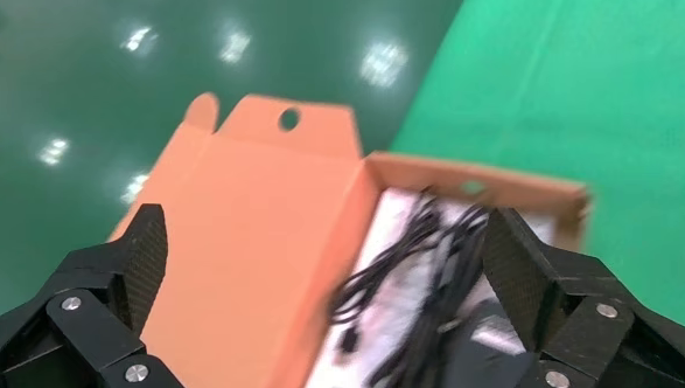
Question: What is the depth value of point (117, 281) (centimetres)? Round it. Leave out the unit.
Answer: 12

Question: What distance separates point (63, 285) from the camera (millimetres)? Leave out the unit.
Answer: 109

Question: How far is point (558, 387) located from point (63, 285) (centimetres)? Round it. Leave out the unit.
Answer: 10

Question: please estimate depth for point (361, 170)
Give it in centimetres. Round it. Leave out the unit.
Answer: 44

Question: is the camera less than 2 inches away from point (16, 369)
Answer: No.

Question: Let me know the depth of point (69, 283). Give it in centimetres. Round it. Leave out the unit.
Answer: 11

